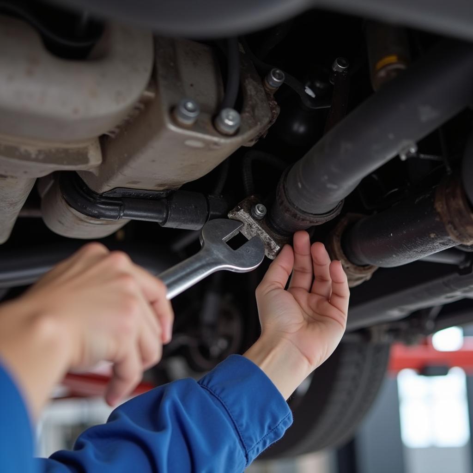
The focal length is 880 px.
- Judging by the image, how wide do you think the rusty pipe joint at <294, 213> is? Roughly is fine. Answer in a sentence.
- It's about 68 mm across.
- Determine the physical width of the chrome wrench at <214, 256>. Roughly is fine. Tell me briefly.
- About 46 mm.
- Camera-to-rusty pipe joint at <294, 213> range? Roughly is fine. Answer in a sentence.
- It's 900 mm away.
